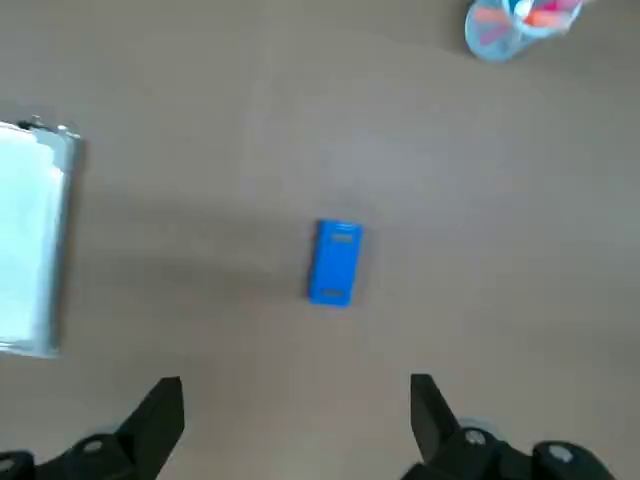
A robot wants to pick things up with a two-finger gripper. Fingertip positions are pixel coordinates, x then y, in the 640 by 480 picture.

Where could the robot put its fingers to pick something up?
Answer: [[306, 258], [361, 265]]

